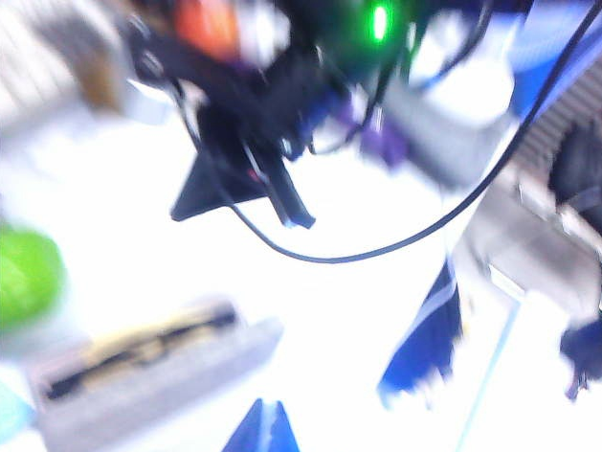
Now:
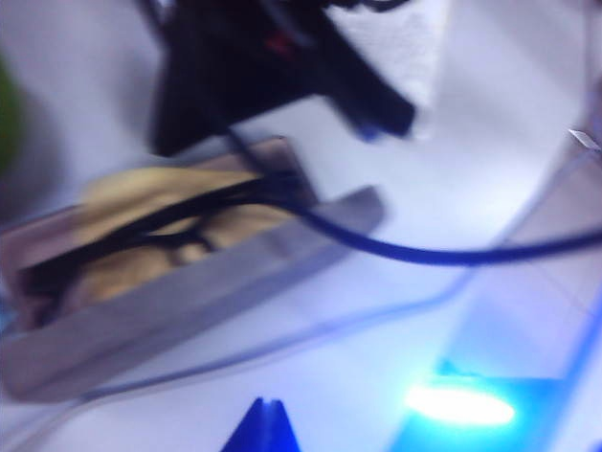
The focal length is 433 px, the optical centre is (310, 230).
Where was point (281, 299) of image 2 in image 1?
[225, 401]
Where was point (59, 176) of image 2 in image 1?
[77, 322]
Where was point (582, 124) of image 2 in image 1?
[441, 271]
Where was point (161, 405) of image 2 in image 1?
out of view
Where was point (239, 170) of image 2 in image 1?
[197, 312]
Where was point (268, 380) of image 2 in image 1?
out of view
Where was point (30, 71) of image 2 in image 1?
[64, 257]
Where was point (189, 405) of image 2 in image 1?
out of view
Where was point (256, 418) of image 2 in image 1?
on the gripper
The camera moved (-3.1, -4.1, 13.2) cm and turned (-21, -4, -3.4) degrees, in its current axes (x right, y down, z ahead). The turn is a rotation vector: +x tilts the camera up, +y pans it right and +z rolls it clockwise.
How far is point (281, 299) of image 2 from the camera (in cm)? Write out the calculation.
Match in image 1: (225, 401)
Lens distortion: small
With the camera's turn undone = (225, 401) rotated by (21, 4, 3.4) degrees = (256, 229)
Disparity in y = 229 - 299 = -70 px
Pixels from centre = 229 - 230 = -1 px
Depth = (focal length * move down - pixels from centre * move ahead) / disparity = (433 * (-4.1) - (-1) * 13.2) / (-70) = (-1775.3 - (-13.2)) / (-70) = -1762.1 / (-70) = 25.2 cm
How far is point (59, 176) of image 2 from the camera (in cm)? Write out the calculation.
Match in image 1: (77, 322)
Lens distortion: small
With the camera's turn undone = (77, 322) rotated by (21, 4, 3.4) degrees = (115, 148)
Disparity in x = 115 - 59 = 56 px
Pixels from centre = 115 - 310 = -195 px
Depth = (focal length * move right - pixels from centre * move ahead) / disparity = (433 * (-3.1) - (-195) * 13.2) / 56 = (-1342.3 - (-2574)) / 56 = 1231.7 / 56 = 22.0 cm
